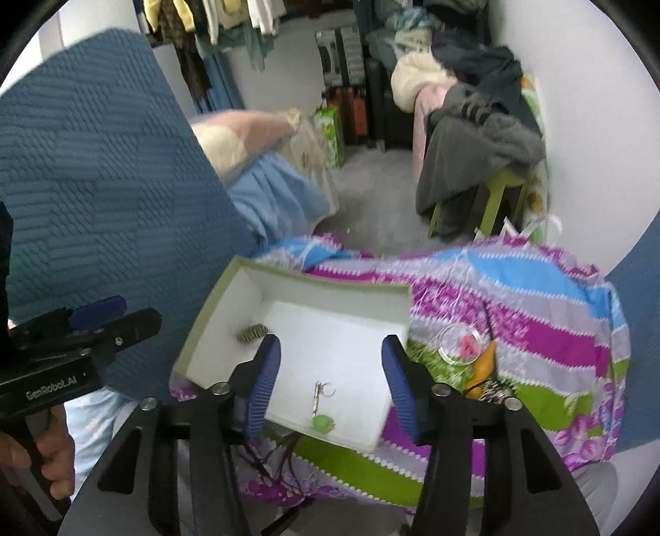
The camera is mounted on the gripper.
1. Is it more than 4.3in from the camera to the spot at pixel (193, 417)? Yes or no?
No.
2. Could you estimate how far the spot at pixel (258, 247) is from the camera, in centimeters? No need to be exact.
Approx. 47cm.
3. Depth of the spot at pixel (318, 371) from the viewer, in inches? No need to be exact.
Approx. 13in.
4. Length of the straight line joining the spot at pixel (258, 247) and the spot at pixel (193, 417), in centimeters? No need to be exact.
Approx. 43cm.
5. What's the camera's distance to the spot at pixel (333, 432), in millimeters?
Approx. 279mm.
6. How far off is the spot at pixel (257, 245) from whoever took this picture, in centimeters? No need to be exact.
Approx. 47cm.
